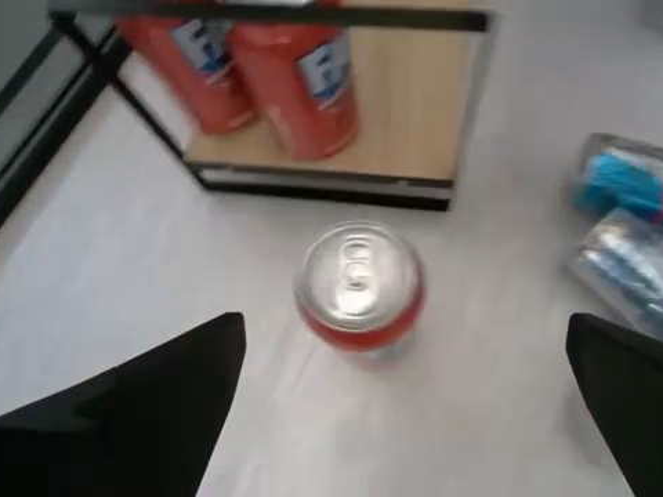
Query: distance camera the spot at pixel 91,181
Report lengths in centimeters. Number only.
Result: 39.8
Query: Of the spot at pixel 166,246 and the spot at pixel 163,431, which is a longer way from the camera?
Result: spot at pixel 166,246
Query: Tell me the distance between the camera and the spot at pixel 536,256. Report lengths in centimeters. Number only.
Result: 31.9
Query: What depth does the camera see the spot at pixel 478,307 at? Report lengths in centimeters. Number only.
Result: 31.2
